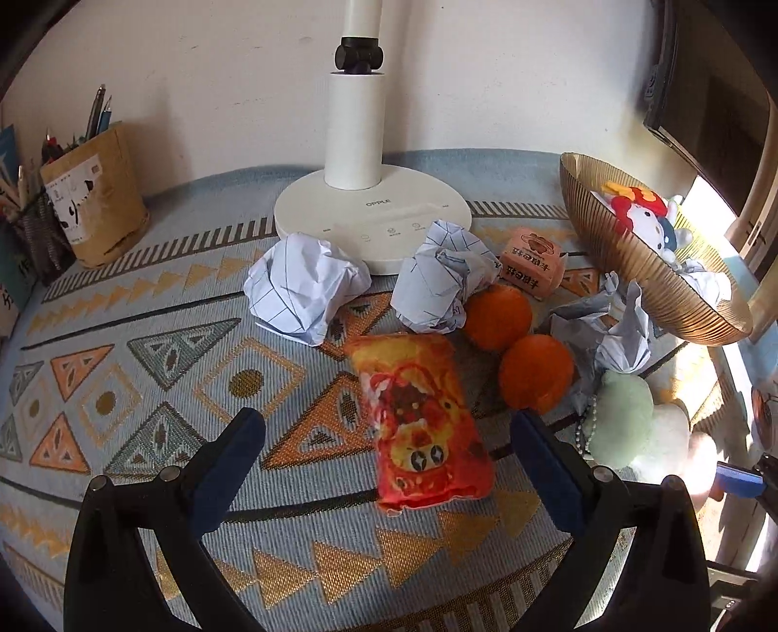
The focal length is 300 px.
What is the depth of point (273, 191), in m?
0.254
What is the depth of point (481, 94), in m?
0.248
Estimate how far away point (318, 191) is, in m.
0.226
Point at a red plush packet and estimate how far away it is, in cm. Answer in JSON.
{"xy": [421, 423], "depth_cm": 10.9}
